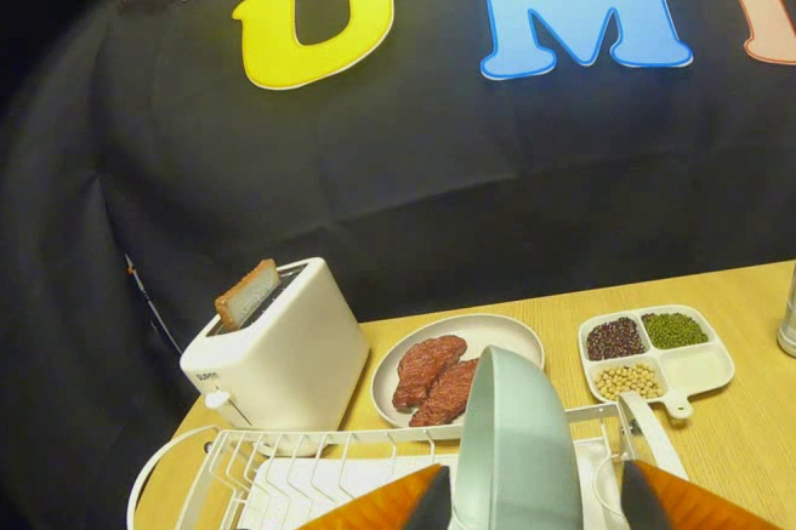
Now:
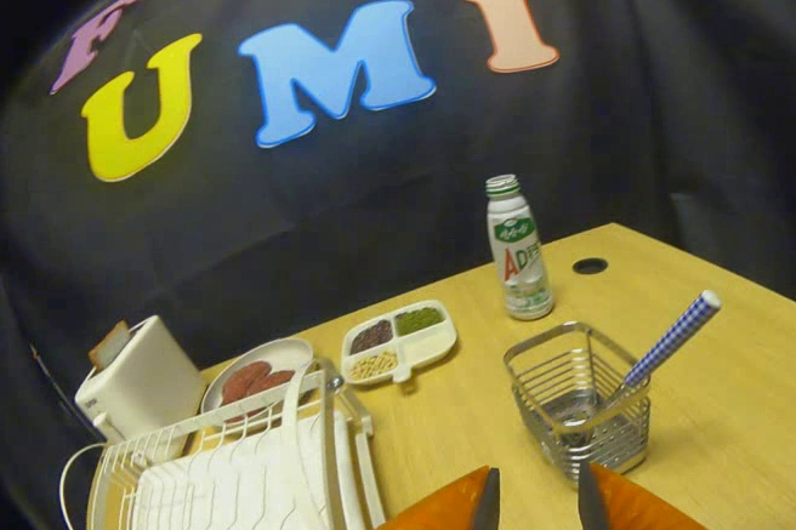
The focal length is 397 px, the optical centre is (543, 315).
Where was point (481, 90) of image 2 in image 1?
[735, 73]
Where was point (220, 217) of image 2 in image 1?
[414, 152]
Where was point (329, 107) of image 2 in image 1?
[574, 50]
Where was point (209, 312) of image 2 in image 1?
[385, 258]
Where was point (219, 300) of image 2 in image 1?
[392, 248]
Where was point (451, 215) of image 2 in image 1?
[690, 204]
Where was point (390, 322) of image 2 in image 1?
[635, 323]
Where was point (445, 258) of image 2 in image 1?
[676, 252]
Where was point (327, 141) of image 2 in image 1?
[566, 87]
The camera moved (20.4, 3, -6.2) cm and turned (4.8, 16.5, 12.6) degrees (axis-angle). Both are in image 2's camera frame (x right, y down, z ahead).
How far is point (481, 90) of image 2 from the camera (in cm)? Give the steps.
In image 1: (735, 73)
Lens distortion: too large to triangulate
Estimated depth ≈ 67.9 cm
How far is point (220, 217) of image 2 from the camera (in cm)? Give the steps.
In image 1: (414, 152)
Lens distortion: too large to triangulate
Estimated depth ≈ 53.3 cm
